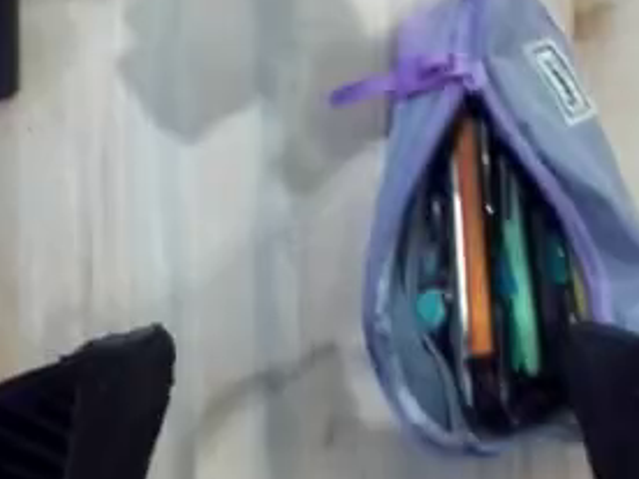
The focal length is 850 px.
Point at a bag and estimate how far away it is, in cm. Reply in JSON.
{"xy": [482, 63], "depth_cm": 33.4}
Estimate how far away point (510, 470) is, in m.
0.42
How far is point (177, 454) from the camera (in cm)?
44.3
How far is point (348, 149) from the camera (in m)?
0.43
